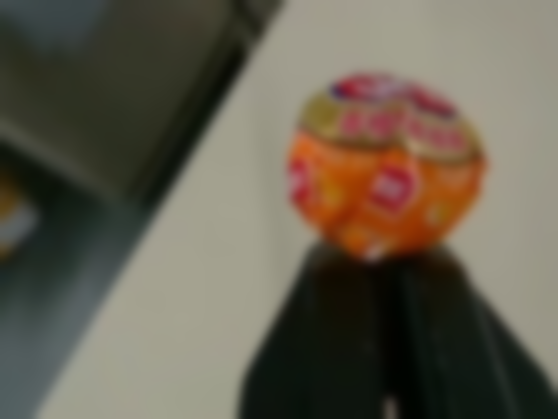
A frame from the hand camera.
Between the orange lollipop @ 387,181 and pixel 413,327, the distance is 0.7 in.
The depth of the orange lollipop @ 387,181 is 2.9 in.
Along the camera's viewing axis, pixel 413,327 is 2.7 in out.
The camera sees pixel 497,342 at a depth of 2.6 in.
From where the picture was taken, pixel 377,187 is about 2.9 in away.
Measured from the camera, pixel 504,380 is 2.5 in away.
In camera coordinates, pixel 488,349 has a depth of 2.6 in.
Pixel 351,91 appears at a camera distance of 3.3 in.
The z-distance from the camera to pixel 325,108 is 3.2 in.
